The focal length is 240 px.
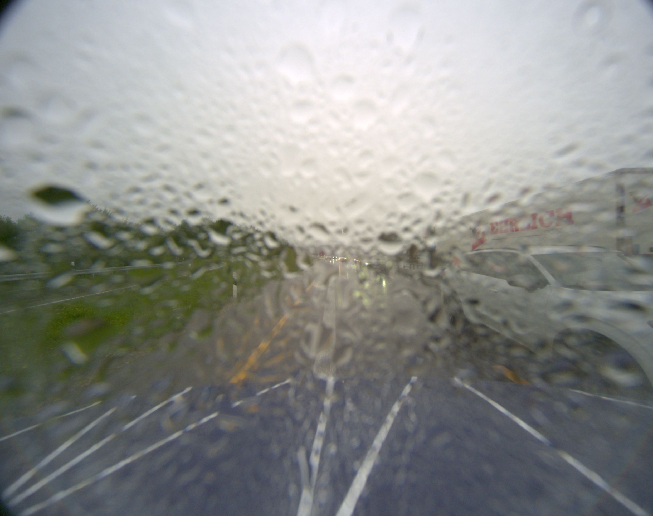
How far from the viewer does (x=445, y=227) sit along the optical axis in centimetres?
1871

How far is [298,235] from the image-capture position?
150 feet

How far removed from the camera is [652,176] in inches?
249

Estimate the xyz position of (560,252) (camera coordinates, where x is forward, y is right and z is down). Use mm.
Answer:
(9106, 9175, -213)

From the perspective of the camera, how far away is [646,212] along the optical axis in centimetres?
645

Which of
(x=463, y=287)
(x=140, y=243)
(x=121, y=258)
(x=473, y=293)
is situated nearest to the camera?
(x=473, y=293)

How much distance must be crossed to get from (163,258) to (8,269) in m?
23.8

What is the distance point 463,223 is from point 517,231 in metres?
4.94

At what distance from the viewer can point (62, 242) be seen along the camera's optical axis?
2146cm

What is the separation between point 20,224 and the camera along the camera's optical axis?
17865 mm

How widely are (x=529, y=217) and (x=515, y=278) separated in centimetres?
855

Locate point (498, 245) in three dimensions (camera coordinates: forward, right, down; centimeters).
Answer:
(1265, 928, -68)

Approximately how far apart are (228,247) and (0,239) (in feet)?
196

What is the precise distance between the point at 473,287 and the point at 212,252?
74.3 m

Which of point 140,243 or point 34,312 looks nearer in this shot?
point 34,312

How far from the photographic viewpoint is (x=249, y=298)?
970 centimetres

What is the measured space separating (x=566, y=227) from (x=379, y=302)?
7834mm

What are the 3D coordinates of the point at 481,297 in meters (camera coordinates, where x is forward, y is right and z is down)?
(3.78, 2.50, 0.64)

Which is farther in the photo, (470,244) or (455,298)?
(470,244)

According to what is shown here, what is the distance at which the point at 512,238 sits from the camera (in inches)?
457

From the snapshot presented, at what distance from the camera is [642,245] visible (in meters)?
6.59

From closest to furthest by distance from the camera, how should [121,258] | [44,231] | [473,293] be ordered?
1. [473,293]
2. [44,231]
3. [121,258]

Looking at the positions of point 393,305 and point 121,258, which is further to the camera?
point 121,258
